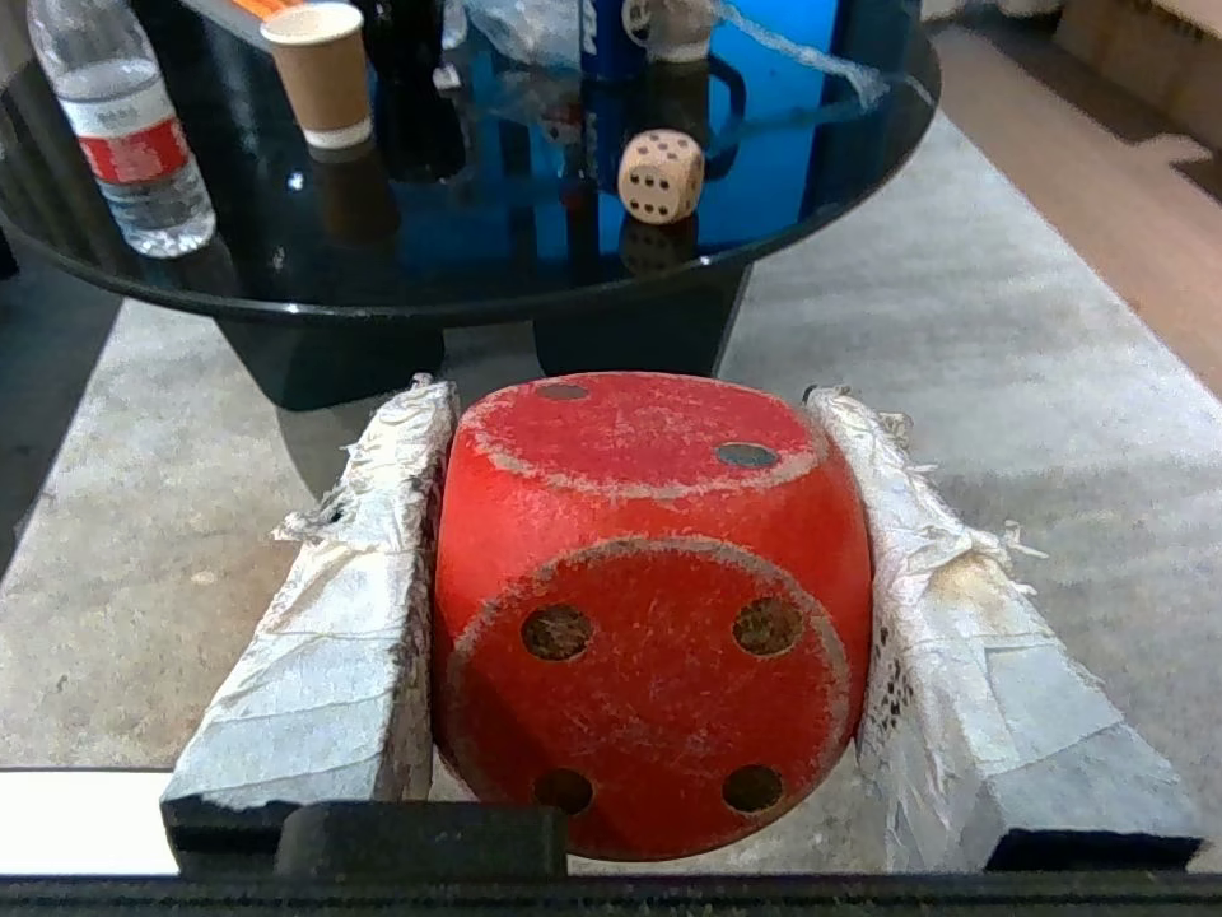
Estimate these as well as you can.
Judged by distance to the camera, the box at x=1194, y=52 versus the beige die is farther.
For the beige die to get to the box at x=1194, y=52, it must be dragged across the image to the right.
